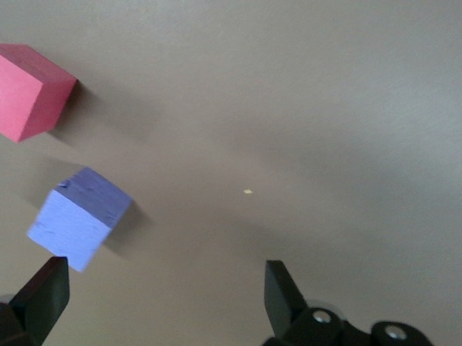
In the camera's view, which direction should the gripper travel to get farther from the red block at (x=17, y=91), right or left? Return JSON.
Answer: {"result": "right"}
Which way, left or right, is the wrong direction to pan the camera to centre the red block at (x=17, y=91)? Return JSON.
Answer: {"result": "right"}
